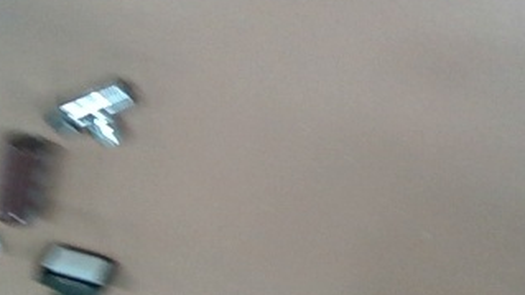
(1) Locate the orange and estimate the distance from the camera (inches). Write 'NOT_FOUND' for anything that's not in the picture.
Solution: NOT_FOUND
